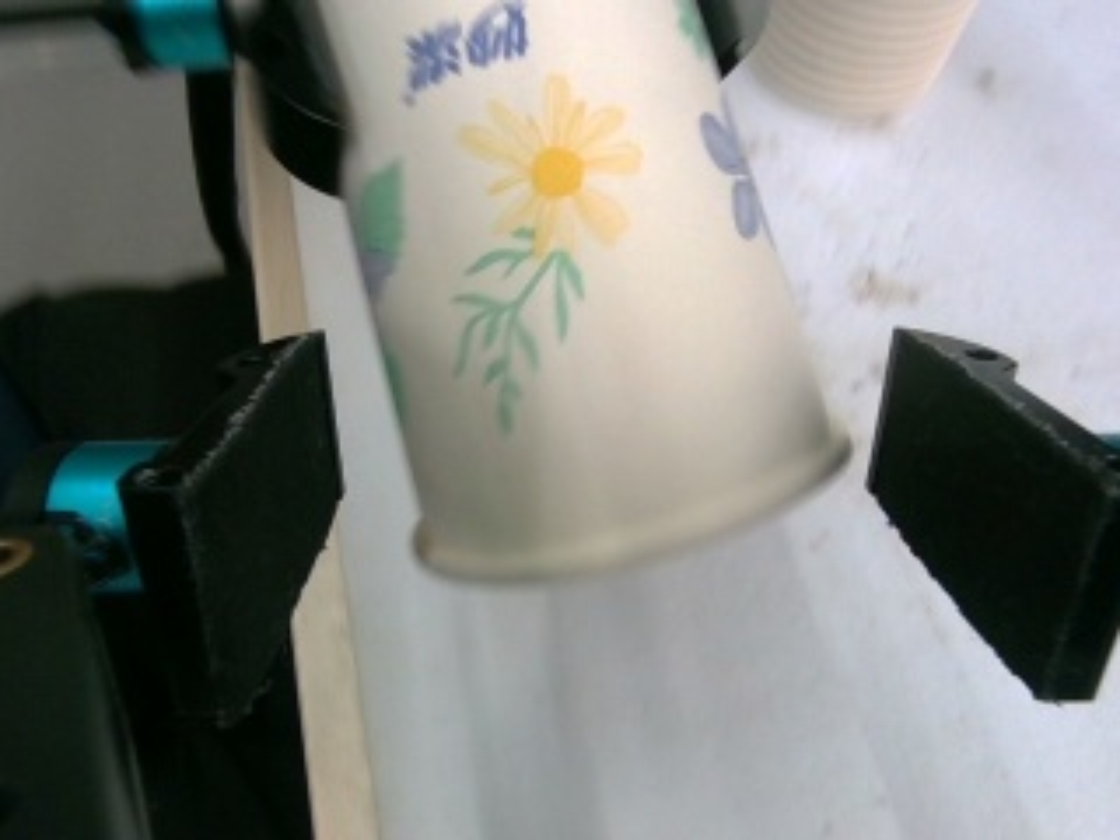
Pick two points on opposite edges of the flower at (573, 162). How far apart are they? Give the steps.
Actual size ~ 1.6 cm
Opposite edges: (499, 195), (624, 140)
Apparent size = sqrt((624 - 499)**2 + (195 - 140)**2) = 137 px
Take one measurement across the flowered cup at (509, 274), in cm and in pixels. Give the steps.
Actual size ~ 5.1 cm
Opposite edges: (371, 303), (762, 223)
Apparent size = sqrt((762 - 371)**2 + (303 - 223)**2) = 399 px
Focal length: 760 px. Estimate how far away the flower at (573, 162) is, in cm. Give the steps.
Distance = focal length * actual size / apparent size = 760 * 1.6 / 137 = 8.9 cm
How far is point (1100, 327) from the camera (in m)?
0.232
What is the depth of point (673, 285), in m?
0.088
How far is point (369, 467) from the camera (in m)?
0.209
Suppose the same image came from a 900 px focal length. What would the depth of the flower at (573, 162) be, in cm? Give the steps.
Distance = focal length * actual size / apparent size = 900 * 1.6 / 137 = 10.5 cm
